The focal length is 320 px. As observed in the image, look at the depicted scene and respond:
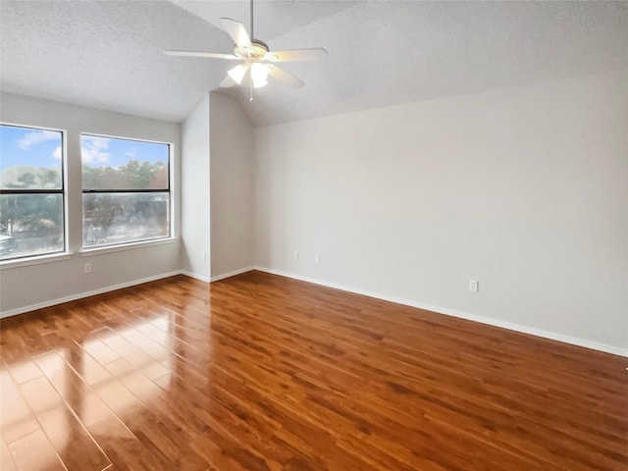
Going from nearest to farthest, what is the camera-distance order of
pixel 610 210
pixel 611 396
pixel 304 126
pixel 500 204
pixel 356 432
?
pixel 356 432 < pixel 611 396 < pixel 610 210 < pixel 500 204 < pixel 304 126

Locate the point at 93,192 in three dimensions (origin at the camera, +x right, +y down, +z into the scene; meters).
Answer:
(-2.86, -0.55, 4.18)

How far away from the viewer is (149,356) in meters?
2.68

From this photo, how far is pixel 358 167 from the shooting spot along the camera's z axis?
4230mm

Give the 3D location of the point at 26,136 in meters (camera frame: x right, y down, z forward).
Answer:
(-3.19, -1.09, 3.57)

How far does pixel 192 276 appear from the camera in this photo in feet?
16.4

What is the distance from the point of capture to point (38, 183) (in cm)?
369

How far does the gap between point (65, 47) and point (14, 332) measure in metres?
2.76

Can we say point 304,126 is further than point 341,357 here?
Yes

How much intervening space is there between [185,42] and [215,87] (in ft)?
3.48

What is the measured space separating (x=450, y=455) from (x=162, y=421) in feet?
5.43

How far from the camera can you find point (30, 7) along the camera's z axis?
2570mm

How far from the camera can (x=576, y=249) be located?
2.90 m

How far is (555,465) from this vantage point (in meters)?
1.65

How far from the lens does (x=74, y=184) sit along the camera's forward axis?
3918 millimetres

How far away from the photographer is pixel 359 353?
2783 millimetres

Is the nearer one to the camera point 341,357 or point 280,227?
point 341,357

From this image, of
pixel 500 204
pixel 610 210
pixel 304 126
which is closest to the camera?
pixel 610 210

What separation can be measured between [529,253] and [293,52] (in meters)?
2.81

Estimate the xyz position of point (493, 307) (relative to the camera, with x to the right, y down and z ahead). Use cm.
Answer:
(187, 75, 337)

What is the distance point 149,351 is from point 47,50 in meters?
2.96

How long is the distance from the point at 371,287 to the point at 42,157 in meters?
4.22

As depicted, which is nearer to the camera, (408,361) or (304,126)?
(408,361)
